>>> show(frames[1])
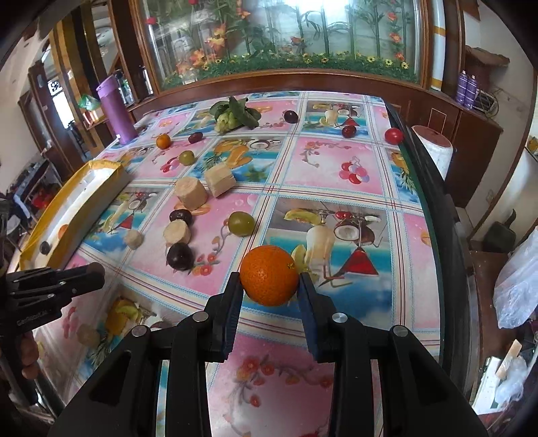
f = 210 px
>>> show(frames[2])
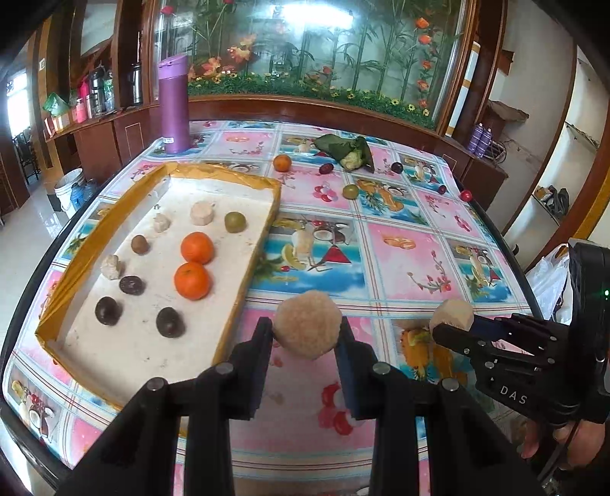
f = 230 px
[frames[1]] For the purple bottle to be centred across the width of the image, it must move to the right.
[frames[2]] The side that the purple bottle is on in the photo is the left.
